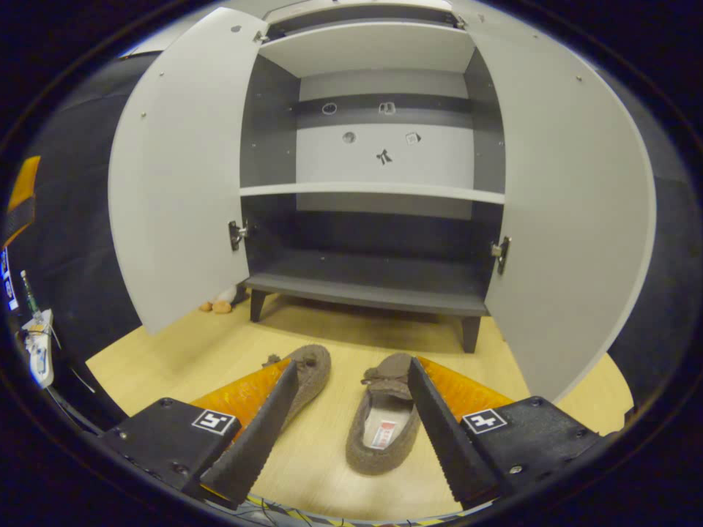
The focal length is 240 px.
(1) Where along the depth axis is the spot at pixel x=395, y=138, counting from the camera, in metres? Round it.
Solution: 0.52 m
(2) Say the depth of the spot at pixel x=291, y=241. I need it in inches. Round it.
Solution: 24 in
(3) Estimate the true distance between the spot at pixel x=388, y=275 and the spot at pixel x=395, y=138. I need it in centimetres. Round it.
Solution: 41 cm
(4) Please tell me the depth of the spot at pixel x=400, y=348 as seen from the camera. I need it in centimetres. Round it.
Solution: 39 cm
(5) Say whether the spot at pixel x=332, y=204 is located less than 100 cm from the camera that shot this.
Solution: yep
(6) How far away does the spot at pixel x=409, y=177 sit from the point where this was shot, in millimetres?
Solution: 552 mm
